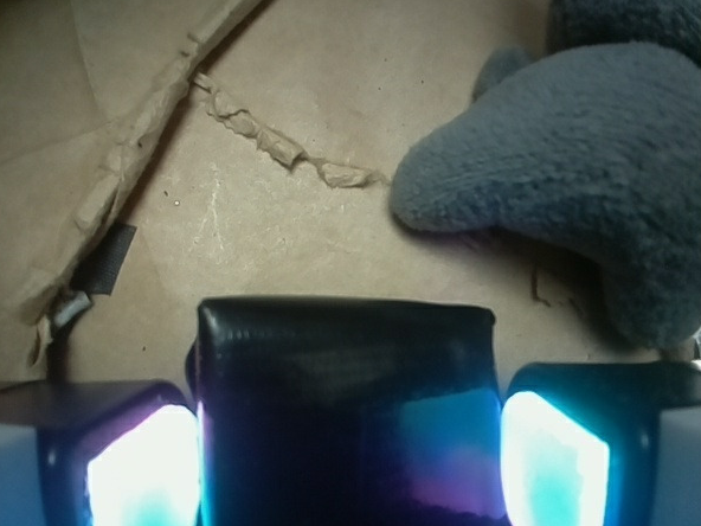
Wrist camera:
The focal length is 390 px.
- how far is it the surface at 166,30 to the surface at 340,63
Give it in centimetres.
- 3.7 centimeters
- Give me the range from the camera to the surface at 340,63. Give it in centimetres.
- 8.1 centimeters
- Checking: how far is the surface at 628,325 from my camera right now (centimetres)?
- 6.4 centimeters
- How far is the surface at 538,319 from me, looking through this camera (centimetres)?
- 7.8 centimeters
